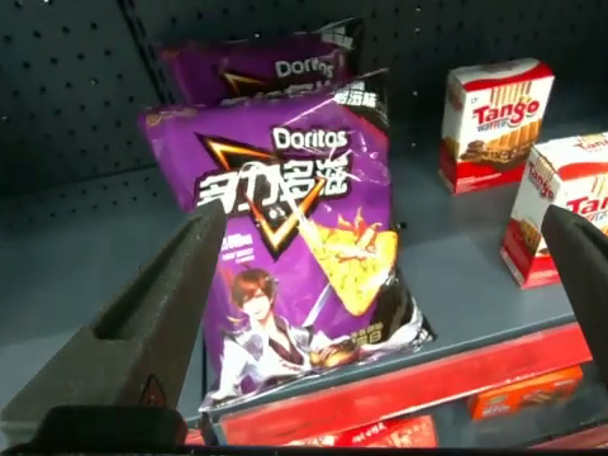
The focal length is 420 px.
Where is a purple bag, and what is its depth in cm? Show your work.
Position in the image: (228, 70)
Edge pixels: (173, 78), (358, 50)
Size in the image = sqrt((358 - 173)^2 + (78 - 50)^2) = 187 px
Physical size: about 18.1 cm
Distance = focal length * physical size / size in the image = 420 * 18.1 / 187 = 40.7 cm
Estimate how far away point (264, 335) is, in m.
0.314
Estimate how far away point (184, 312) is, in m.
0.093
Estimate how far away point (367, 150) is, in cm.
35.2
